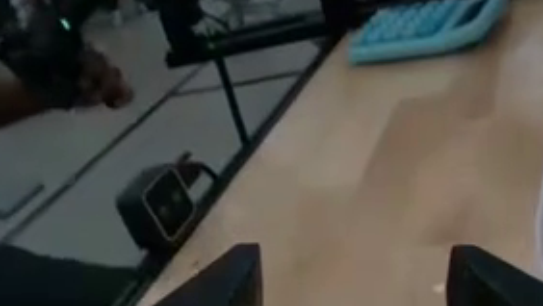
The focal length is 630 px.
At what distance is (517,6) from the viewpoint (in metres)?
0.66

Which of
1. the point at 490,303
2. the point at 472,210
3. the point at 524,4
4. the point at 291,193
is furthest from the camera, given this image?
the point at 524,4

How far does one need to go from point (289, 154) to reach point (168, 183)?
116 mm

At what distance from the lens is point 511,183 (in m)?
0.39

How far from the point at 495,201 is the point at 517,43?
0.832 feet

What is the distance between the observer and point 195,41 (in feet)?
2.81

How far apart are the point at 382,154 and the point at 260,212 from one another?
100 mm

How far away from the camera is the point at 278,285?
0.37 meters

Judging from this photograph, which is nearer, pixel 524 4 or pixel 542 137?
pixel 542 137

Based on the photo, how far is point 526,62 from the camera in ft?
1.74

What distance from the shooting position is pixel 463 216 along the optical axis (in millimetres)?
373

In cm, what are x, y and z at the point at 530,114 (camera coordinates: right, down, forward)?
(18.7, -2.8, 45.1)

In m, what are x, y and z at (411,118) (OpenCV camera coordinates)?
(0.113, -0.028, 0.508)

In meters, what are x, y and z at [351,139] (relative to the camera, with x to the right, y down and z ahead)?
(0.065, -0.011, 0.513)

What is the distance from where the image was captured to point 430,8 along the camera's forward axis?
0.66 metres

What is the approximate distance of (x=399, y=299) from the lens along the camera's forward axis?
0.33 m

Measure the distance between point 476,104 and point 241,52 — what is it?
1.358ft

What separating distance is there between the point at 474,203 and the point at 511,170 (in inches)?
1.52

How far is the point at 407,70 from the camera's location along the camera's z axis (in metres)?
0.60

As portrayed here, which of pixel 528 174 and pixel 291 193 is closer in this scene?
pixel 528 174

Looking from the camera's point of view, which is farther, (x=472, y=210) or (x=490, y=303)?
(x=472, y=210)

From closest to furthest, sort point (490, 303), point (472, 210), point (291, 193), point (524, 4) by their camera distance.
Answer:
point (490, 303) < point (472, 210) < point (291, 193) < point (524, 4)

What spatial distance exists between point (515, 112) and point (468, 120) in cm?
3.4
